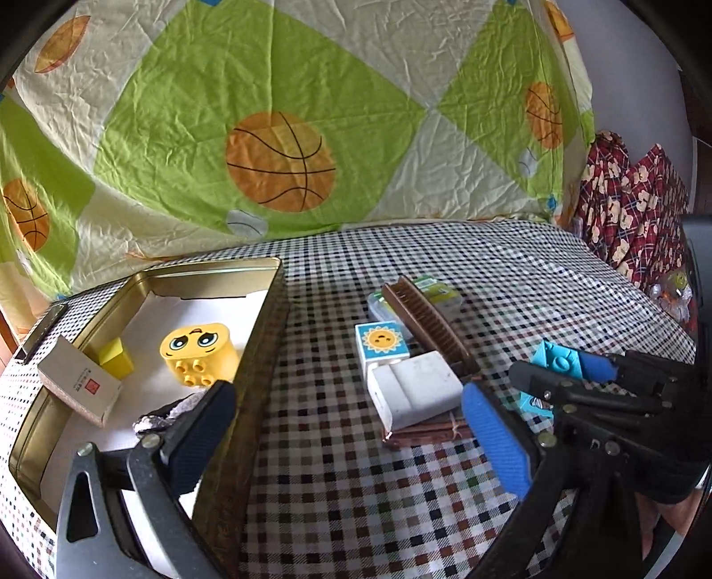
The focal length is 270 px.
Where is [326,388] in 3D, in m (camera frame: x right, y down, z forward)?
(-0.015, 0.060, 0.190)

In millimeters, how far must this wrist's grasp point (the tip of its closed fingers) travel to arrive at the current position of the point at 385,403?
27

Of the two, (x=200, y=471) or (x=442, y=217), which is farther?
(x=442, y=217)

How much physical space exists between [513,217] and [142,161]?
26.57 inches

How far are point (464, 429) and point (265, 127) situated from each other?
0.394m

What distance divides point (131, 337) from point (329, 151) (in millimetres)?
347

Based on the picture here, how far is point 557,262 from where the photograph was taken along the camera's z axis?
349 millimetres

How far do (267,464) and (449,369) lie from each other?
123mm

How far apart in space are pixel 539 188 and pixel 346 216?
43.5 cm

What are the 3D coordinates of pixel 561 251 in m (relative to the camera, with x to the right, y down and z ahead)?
(0.396, -0.098, 0.382)

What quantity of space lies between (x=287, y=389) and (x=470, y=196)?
0.447 m

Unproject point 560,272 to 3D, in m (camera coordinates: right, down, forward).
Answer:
(0.322, -0.049, 0.318)

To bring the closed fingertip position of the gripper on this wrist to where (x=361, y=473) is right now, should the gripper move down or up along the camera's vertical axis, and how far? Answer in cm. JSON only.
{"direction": "down", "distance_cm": 6.3}

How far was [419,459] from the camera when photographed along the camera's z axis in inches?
5.51

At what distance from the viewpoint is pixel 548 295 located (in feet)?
0.894

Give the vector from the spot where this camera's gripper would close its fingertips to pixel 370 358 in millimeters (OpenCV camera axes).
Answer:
(14, 0, 42)

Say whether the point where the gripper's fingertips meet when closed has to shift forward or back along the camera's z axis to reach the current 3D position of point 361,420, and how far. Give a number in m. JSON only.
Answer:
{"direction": "forward", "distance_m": 0.036}

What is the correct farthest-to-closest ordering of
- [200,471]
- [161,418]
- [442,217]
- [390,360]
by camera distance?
[442,217], [390,360], [161,418], [200,471]

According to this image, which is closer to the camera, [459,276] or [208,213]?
[459,276]

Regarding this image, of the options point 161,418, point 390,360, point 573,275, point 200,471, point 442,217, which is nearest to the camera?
point 200,471

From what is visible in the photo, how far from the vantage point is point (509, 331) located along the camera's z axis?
0.747ft

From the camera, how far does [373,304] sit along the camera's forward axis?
240 mm

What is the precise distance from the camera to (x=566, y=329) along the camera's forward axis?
0.220 m

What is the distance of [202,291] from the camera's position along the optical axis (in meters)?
0.277

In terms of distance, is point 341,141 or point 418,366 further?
point 341,141

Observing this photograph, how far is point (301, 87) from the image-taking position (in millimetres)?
276

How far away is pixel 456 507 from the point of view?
0.111m
